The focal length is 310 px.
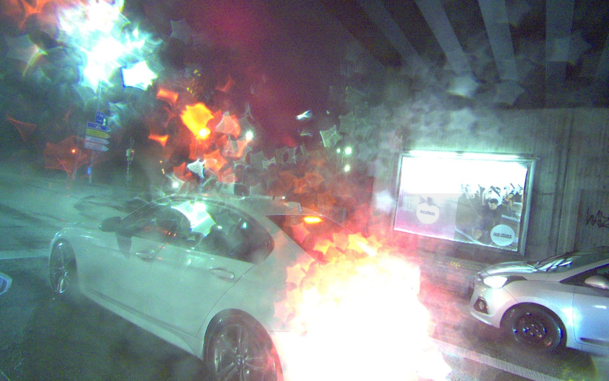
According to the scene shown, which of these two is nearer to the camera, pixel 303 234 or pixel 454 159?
pixel 303 234

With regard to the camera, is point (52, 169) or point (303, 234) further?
point (52, 169)

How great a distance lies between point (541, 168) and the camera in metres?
9.00

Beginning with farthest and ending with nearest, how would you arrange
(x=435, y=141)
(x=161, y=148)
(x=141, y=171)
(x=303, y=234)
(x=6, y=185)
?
(x=141, y=171)
(x=161, y=148)
(x=6, y=185)
(x=435, y=141)
(x=303, y=234)

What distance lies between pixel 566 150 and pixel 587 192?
1.22m

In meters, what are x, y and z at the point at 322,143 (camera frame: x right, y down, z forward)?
(1.91, -6.31, 37.04)

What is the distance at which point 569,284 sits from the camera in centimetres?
382

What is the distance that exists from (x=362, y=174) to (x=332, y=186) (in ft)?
5.94

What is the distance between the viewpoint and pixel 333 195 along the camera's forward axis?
53.8ft

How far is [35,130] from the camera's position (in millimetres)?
50520

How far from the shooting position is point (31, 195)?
1357 cm

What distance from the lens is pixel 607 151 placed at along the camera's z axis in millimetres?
8320

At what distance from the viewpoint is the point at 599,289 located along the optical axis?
3.69 metres

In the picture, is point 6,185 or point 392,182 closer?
point 392,182

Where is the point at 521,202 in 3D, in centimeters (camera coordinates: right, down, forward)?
(627, 8, 908)

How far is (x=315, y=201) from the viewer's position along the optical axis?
55.6 ft

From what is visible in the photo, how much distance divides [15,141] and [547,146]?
6751 centimetres

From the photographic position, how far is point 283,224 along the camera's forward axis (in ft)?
8.65

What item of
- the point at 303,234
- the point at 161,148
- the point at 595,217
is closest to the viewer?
the point at 303,234

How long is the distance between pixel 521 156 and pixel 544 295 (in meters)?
6.13

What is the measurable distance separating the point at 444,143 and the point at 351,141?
26.9 m

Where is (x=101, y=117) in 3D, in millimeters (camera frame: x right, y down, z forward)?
(-16070, -6169, 24626)

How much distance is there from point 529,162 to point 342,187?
8849mm
